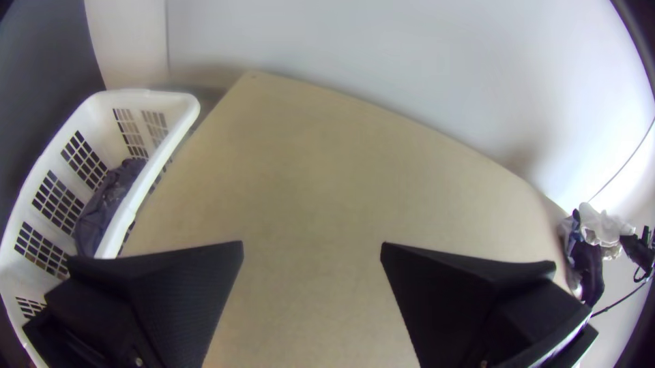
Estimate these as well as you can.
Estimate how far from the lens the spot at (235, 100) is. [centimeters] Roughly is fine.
Approx. 40 centimeters.
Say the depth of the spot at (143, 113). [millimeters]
Approx. 389 millimeters.
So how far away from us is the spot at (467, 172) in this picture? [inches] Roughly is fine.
Approx. 17 inches.
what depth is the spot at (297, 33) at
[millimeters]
Approx. 481 millimeters.
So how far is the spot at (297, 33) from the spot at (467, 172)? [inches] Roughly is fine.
Approx. 20 inches.
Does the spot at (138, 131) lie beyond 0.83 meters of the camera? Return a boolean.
False
